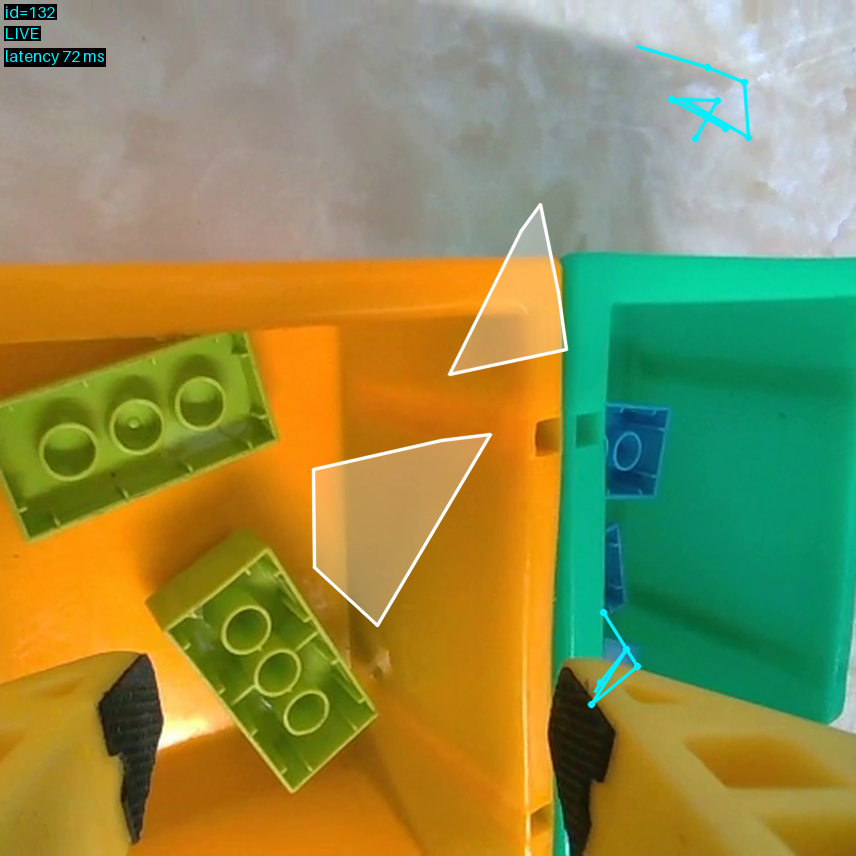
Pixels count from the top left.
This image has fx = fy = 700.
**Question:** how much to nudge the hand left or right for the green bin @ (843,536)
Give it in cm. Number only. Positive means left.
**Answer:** -14.3

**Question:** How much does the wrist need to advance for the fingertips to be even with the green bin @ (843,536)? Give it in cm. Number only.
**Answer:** 10.0

